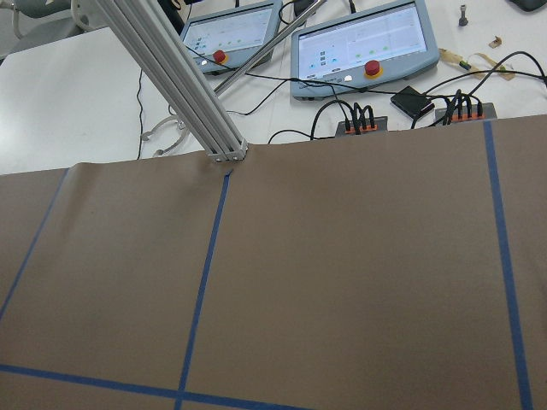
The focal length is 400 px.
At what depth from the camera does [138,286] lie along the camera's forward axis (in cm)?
62.2

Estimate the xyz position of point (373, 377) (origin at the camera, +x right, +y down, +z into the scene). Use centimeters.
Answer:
(11.2, 19.6, 44.4)

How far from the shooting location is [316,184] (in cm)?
60.3

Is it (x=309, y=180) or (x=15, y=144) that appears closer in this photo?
(x=309, y=180)

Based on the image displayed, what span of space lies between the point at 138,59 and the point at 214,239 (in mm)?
278

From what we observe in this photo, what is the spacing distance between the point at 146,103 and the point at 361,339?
0.843m

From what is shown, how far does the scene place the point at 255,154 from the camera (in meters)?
0.674

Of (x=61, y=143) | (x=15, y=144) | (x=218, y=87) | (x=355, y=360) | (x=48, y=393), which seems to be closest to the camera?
(x=355, y=360)

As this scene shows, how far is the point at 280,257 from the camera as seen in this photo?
562mm

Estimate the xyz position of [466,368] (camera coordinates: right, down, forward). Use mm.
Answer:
(203, 175, 418)

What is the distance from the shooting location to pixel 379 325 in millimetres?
470

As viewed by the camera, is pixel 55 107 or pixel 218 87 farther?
pixel 55 107

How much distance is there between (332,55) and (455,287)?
0.573 meters

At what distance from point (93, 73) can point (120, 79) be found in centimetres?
13.8

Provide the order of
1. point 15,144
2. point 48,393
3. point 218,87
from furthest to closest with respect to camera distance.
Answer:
point 15,144 > point 218,87 > point 48,393

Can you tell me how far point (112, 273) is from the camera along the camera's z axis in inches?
25.74

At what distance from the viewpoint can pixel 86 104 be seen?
3.772 ft

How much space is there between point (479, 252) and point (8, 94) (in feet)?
5.012

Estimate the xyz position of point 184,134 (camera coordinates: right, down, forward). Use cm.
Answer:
(-21.0, -16.1, 91.8)

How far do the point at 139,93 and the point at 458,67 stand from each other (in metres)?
0.794

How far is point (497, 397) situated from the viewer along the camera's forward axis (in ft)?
1.301

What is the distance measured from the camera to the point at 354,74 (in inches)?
31.30

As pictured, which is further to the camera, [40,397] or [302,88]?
[302,88]
